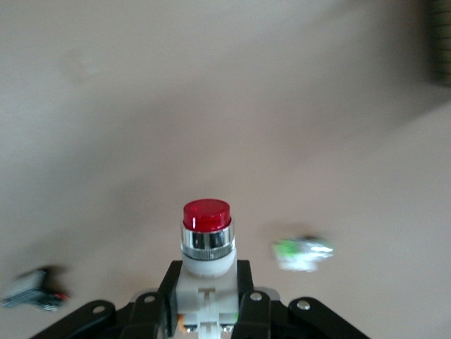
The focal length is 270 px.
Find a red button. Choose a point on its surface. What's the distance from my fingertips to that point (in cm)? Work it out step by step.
Where the fingertips would meet: at (210, 276), depth: about 16.4 cm
Red button: at (206, 215), depth: about 13.2 cm
Ahead = object depth - fingertip depth = 13.2 - 16.4 = -3.2 cm
Right of the fingertips: about 0.0 cm
Down from the fingertips: about -4.2 cm
Total distance = sqrt(ahead^2 + right^2 + down^2) = sqrt((-3.2)^2 + 0.0^2 + (-4.2)^2) = 5.3 cm
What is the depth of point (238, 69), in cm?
28.2
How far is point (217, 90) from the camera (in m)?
0.288
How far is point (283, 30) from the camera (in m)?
0.271
